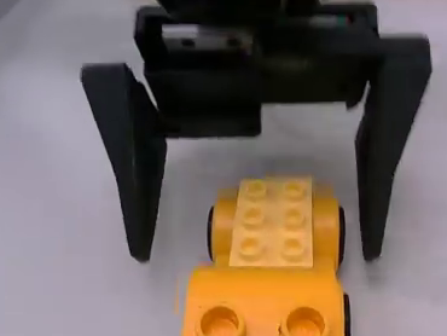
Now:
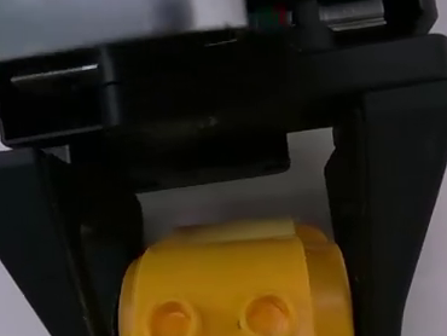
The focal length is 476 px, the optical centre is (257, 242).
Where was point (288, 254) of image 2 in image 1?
moved
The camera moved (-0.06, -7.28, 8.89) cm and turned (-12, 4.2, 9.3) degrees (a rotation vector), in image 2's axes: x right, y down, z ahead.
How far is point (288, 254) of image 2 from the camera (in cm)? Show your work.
Same point in image 1: it moved, so can't triangulate
Estimated depth ≈ 8.8 cm
